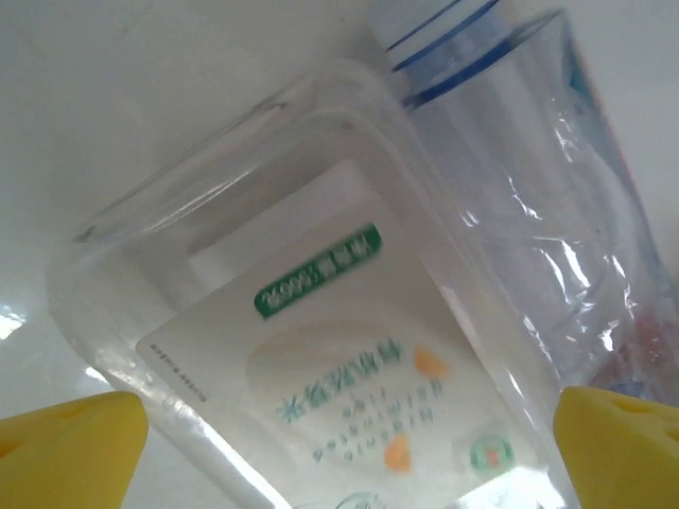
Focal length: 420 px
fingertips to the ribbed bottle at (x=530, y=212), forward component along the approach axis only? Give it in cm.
Approximately 9 cm.

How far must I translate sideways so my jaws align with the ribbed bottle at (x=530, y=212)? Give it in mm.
Roughly 73 mm to the right.

